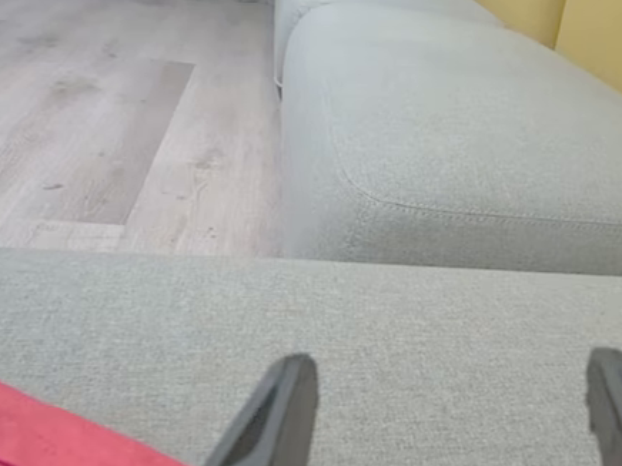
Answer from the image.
what is distance of point (174, 297) to the camera Answer: about 37.9 cm
Give me the range from the camera to point (113, 69). Answer: about 221.9 cm
How far away from the viewer does point (390, 375) sit? Answer: about 31.6 cm
Which is the more faraway one, point (574, 426) or point (187, 70)? Answer: point (187, 70)
how far away is point (598, 168) from the camera in this shot Answer: about 71.4 cm
How far does the camera sit from point (498, 459)? Answer: about 26.5 cm
Let me check the distance from point (187, 70) to point (113, 69). Answer: about 21.0 cm
